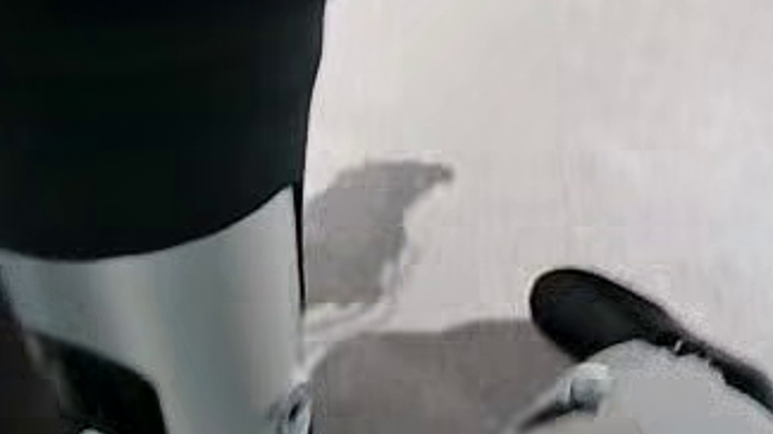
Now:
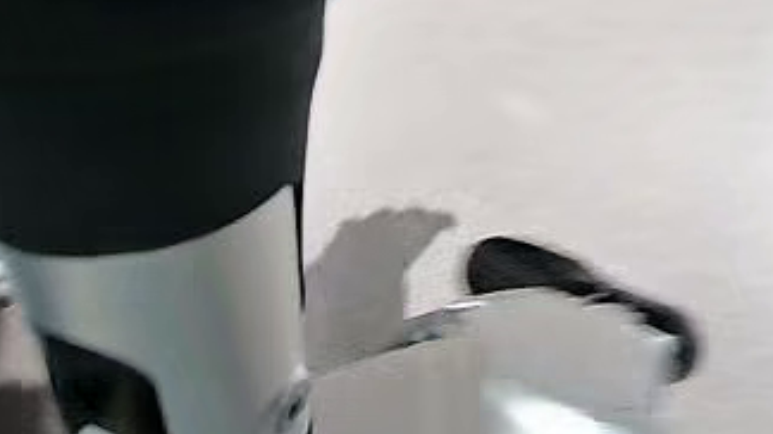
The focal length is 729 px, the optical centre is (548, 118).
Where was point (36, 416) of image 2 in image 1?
hidden
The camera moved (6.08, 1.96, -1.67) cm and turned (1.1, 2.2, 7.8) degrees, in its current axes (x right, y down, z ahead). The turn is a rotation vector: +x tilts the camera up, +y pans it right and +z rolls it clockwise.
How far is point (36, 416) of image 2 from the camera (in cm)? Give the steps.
Match in image 1: hidden, so can't triangulate
Depth ~ 71.0 cm
